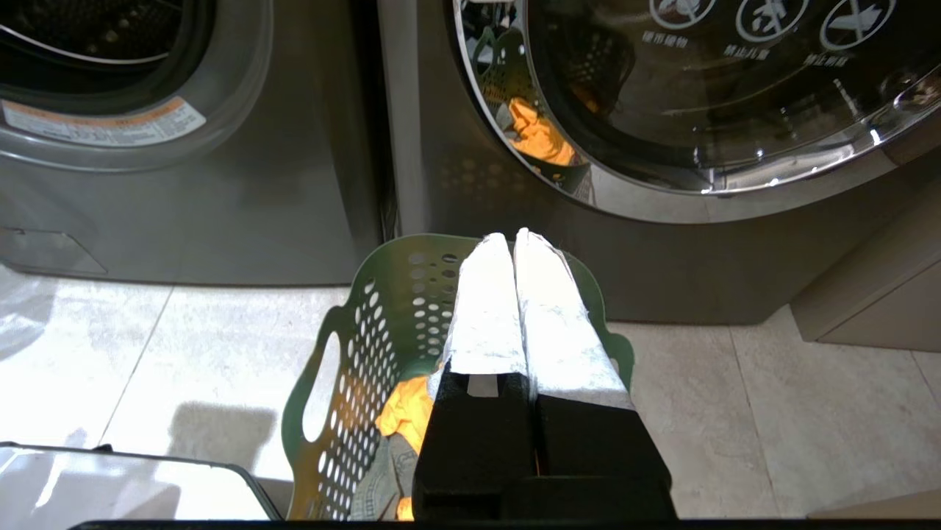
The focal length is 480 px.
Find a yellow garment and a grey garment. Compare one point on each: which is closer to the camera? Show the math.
Yellow garment: pixel (540, 142), depth: about 50.9 cm
Grey garment: pixel (384, 486), depth: about 56.3 cm
Comparison: 50.9 < 56.3
Closer to the camera: yellow garment
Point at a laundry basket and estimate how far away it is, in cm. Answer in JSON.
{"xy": [390, 324], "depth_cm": 62.7}
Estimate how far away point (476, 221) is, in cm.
64.5
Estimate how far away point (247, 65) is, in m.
0.51
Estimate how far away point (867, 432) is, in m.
0.76
